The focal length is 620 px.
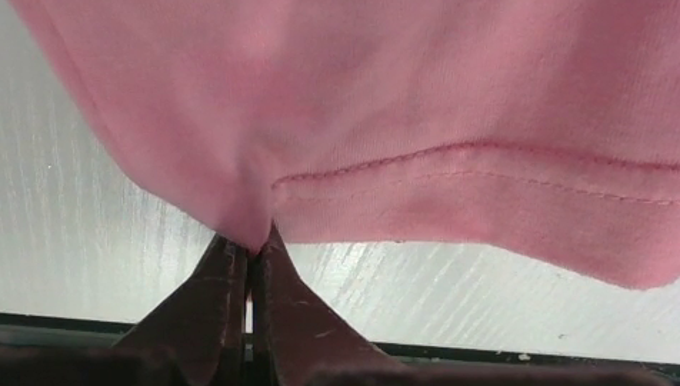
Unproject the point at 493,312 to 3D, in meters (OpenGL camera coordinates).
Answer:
(0.042, -0.034, -0.185)

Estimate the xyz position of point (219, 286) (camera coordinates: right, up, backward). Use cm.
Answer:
(-2.0, -1.6, -10.2)

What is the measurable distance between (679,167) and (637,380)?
0.322 ft

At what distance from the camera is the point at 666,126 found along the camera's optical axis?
11.9 centimetres

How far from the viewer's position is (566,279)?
0.579 feet

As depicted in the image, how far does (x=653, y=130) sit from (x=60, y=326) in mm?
154

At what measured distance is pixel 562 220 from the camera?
13.5 cm

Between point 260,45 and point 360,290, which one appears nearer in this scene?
point 260,45

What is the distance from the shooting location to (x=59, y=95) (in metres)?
0.113

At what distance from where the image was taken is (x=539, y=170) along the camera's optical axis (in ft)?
0.431

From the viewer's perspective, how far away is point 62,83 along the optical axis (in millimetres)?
111

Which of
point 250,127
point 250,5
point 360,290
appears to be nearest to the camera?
point 250,5

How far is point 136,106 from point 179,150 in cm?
1.4

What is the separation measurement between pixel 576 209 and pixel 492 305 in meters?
0.058

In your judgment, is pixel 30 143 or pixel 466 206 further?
pixel 466 206

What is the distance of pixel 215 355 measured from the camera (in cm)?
7.5

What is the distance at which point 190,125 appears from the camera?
12.1 cm
